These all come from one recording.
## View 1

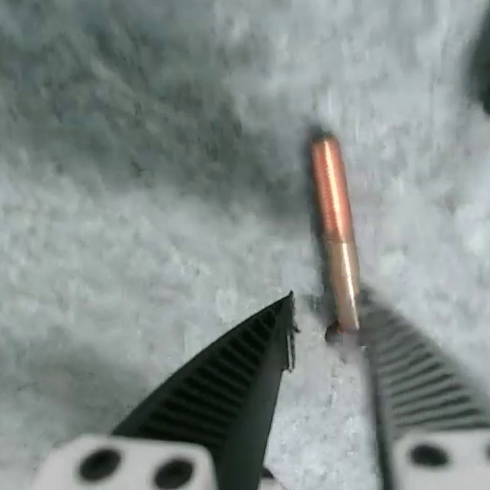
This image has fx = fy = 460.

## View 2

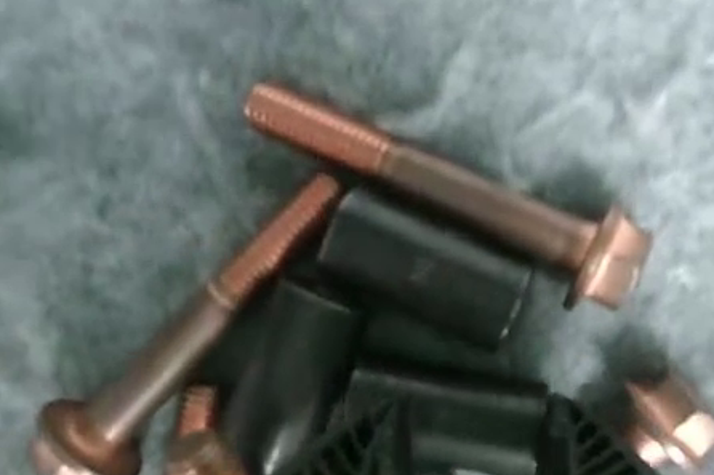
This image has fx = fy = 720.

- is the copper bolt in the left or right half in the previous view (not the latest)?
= right
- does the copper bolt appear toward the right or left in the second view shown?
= right
